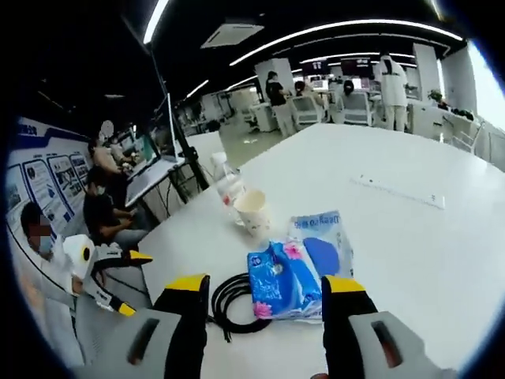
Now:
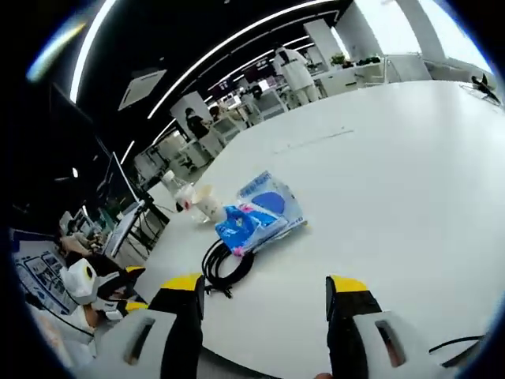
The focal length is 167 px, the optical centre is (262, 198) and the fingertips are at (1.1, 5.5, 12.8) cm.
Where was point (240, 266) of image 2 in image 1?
[254, 325]
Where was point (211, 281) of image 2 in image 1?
[216, 314]
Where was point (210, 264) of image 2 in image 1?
[222, 295]
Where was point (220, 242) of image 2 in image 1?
[244, 277]
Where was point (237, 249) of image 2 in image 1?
[261, 305]
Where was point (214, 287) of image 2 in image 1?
[215, 321]
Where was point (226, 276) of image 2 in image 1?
[235, 323]
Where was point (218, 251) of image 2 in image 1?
[238, 283]
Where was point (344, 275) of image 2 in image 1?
out of view
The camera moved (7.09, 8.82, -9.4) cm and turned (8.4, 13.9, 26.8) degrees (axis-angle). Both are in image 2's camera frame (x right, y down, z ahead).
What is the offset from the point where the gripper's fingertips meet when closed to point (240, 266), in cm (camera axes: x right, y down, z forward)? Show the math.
Same point in image 1: (254, 325)
Lens distortion: too large to triangulate
Depth by eye: about 25.6 cm
Right of the camera: about -3.7 cm
Down from the camera: about 11.2 cm
Offset = (right, down, depth) - fingertips = (-3.7, 11.2, 25.6) - (1.1, 5.5, 12.8) = (-4.8, 5.7, 12.8) cm
Would the fingertips close on that exact spot? no
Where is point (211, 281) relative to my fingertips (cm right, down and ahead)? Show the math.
Same point in image 1: (216, 314)
Lens distortion: too large to triangulate
Depth by eye: about 26.0 cm
Right of the camera: about -9.1 cm
Down from the camera: about 14.8 cm
Offset = (right, down, depth) - fingertips = (-9.1, 14.8, 26.0) - (1.1, 5.5, 12.8) = (-10.2, 9.3, 13.2) cm
Would the fingertips close on that exact spot? no
